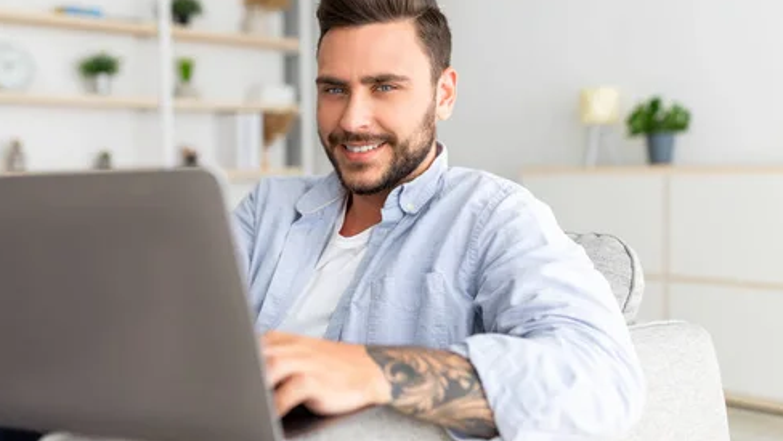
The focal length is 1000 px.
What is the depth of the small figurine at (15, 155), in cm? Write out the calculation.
Endpoints: (15, 138), (15, 172)
Actual size ≈ 18.7 cm
Size in pixels = 172 - 138 = 34 px
Depth = focal length × actual size / size in pixels = 1000 × 18.7 / 34 = 550.0 cm
